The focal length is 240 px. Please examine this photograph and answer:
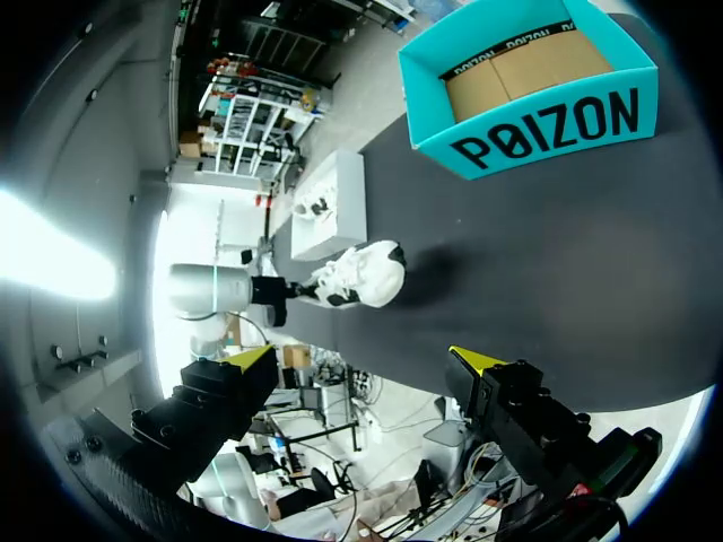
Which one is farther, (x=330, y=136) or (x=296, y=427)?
(x=330, y=136)

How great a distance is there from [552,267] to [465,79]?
433 mm

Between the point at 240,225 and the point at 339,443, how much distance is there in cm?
447.6

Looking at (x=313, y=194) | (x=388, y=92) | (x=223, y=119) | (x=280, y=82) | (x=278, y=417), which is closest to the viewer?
(x=313, y=194)

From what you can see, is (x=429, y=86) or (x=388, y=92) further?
(x=388, y=92)

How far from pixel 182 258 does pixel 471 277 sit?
5150 millimetres

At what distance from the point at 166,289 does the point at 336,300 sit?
0.36 meters

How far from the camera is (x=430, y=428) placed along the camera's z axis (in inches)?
51.38

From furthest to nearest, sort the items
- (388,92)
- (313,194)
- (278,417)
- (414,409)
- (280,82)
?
(280,82) > (278,417) > (388,92) > (414,409) > (313,194)

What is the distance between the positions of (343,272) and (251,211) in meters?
5.17

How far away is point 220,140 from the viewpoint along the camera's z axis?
328.4 centimetres

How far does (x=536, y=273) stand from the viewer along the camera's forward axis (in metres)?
0.30

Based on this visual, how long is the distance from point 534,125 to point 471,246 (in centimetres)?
24.7

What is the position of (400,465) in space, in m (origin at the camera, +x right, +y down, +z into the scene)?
(0.309, 1.669, 1.462)

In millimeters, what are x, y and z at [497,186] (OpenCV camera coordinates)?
(238, -140, 360)

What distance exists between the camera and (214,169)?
4.28 meters

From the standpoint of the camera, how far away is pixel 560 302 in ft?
0.87

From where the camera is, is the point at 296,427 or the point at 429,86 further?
the point at 296,427

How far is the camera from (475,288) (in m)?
0.40

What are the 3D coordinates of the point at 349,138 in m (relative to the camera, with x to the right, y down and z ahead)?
(-0.156, -1.435, 2.419)

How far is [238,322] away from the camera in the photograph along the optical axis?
3.96 m

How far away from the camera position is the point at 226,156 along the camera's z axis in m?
4.19

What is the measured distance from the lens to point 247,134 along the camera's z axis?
12.079 ft
